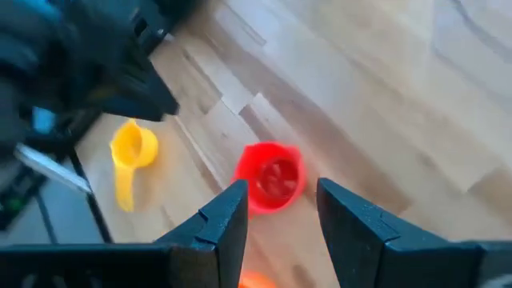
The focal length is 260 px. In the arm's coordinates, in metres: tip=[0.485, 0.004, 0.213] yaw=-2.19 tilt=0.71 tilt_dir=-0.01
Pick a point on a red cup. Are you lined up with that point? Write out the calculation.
Red cup: at (270, 167)
Spot straight below the gripper: (353, 195)
Offset right in the picture ≈ -0.100 m
Offset up in the picture ≈ 0.037 m
Picture right, in the arm's axes = (cos(yaw), sin(yaw)) = (cos(-2.19), sin(-2.19)) = (-0.580, -0.814)
Picture up, in the arm's axes = (-sin(yaw), cos(yaw)) = (0.814, -0.580)
Move = offset right × picture right + offset up × picture up = -0.100 × (-0.580, -0.814) + 0.037 × (0.814, -0.580) = (0.088, 0.060) m
New position = tip + move = (0.485, 0.004) + (0.088, 0.060) = (0.573, 0.064) m
Distance to move = √(0.088² + 0.060²) = 0.107 m
Lined up (within 0.02 m)? 0.107 ≥ 0.02, so no
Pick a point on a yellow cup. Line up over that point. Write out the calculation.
Yellow cup: at (134, 144)
Spot straight below the gripper: (353, 195)
Offset right in the picture ≈ -0.335 m
Offset up in the picture ≈ 0.084 m
Picture right, in the arm's axes = (cos(yaw), sin(yaw)) = (cos(-2.19), sin(-2.19)) = (-0.580, -0.814)
Picture up, in the arm's axes = (-sin(yaw), cos(yaw)) = (0.814, -0.580)
Move = offset right × picture right + offset up × picture up = -0.335 × (-0.580, -0.814) + 0.084 × (0.814, -0.580) = (0.263, 0.224) m
New position = tip + move = (0.485, 0.004) + (0.263, 0.224) = (0.748, 0.228) m
Distance to move = √(0.263² + 0.224²) = 0.345 m
Lined up to begin with (within 0.02 m)? 0.345 ≥ 0.02, so no
